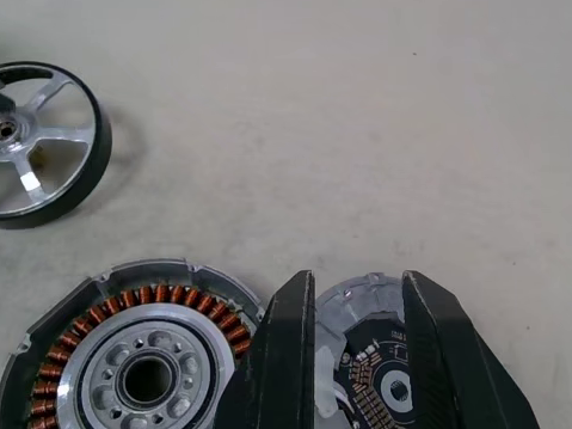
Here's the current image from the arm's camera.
Check whether the flat grey lid disc located at x=371, y=392 lies at a greater depth than the spot at pixel x=217, y=416.
Yes

How much farther from the viewer is the spot at pixel x=413, y=153 than the spot at pixel x=157, y=207 in millimetres?
32 millimetres

Next: depth of the spot at pixel x=226, y=271 minus depth of the spot at pixel x=420, y=287. (in millimetres)
90 millimetres

If I'm looking through this camera, how far away is the spot at pixel x=546, y=279 in millimetres?
185 millimetres

How far is the spot at pixel x=72, y=201 from me, looking through this camera in millimetres?
196 millimetres

Compute the norm of the vector from the spot at pixel x=413, y=153 to the flat grey lid disc located at x=371, y=392. (in millimetres)
124 millimetres

